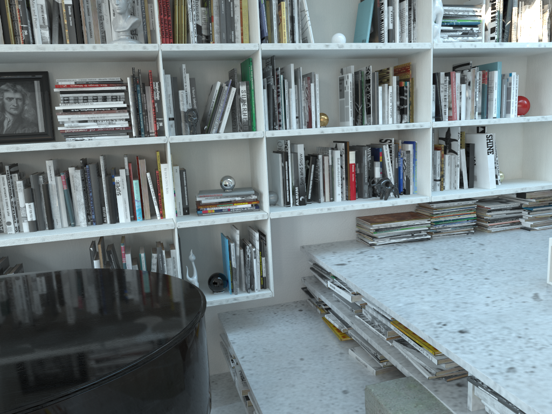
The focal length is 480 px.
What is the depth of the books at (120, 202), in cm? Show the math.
Edge pixels: (117, 175), (123, 222)
Physical size ≈ 21.5 cm
Apparent size = √((123 − 117)² + (222 − 175)²) = 47 px
Depth = focal length × physical size / apparent size = 480 × 21.5 / 47 = 219.6 cm
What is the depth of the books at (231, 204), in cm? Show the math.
Edge pixels: (196, 204), (258, 202)
Physical size ≈ 29.7 cm
Apparent size = √((258 − 196)² + (204 − 202)²) = 62 px
Depth = focal length × physical size / apparent size = 480 × 29.7 / 62 = 229.9 cm
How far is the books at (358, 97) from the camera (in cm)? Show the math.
Edge pixels: (358, 70), (358, 125)
Physical size ≈ 28.1 cm
Apparent size = 125 − 70 = 55 px
Depth = focal length × physical size / apparent size = 480 × 28.1 / 55 = 245.2 cm
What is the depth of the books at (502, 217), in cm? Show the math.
Edge pixels: (477, 217), (521, 217)
Physical size ≈ 25.8 cm
Apparent size = 521 − 477 = 44 px
Depth = focal length × physical size / apparent size = 480 × 25.8 / 44 = 281.5 cm
